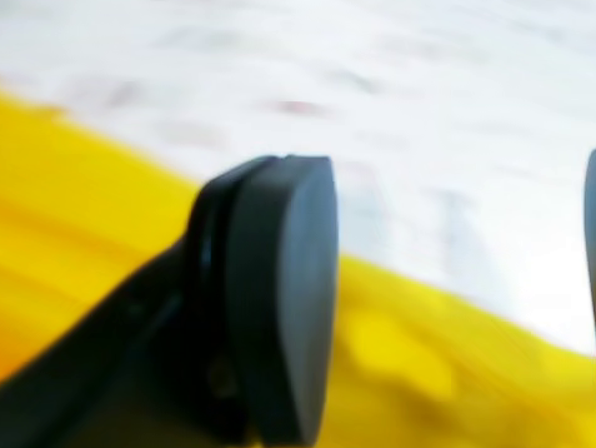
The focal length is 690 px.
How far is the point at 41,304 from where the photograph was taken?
24.1 centimetres

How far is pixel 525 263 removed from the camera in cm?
27.9

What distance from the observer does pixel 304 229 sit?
98 mm

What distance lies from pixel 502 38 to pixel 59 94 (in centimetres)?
18.5

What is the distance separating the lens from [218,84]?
28.1cm

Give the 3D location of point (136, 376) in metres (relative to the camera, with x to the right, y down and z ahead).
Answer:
(-0.016, 0.016, 0.079)

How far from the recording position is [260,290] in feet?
0.281

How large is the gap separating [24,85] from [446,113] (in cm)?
16.0

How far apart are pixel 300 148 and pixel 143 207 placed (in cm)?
6.3

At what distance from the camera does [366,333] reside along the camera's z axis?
0.832 ft

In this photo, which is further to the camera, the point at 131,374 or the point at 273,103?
the point at 273,103

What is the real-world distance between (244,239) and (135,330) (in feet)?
0.051

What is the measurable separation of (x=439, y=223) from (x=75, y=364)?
21.7 cm

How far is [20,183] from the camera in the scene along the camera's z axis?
25.3 centimetres

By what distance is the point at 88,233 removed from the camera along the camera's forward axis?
0.823ft

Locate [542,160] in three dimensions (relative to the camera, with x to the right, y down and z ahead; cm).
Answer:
(11.0, -2.8, 29.3)

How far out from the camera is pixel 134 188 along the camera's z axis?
25.9 centimetres

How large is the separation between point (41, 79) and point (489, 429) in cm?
20.6

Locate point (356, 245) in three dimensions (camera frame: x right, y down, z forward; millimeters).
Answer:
(24, 9, 271)

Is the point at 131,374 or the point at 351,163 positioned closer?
the point at 131,374

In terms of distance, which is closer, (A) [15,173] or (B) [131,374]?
(B) [131,374]
